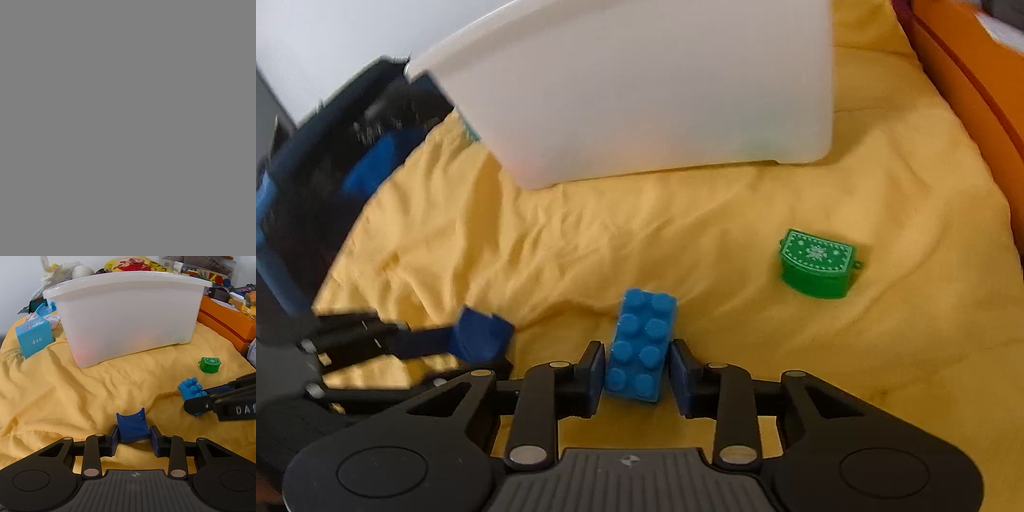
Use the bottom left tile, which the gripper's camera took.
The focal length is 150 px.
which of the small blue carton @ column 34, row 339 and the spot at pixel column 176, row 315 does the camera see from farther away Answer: the small blue carton @ column 34, row 339
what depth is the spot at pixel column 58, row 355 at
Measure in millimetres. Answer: 252 mm
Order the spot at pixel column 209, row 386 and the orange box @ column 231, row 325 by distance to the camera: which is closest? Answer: the spot at pixel column 209, row 386
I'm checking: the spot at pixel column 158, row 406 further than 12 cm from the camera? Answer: yes
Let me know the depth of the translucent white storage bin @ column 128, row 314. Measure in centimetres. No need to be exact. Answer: 19 cm
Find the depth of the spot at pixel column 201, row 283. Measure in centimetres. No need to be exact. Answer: 17 cm
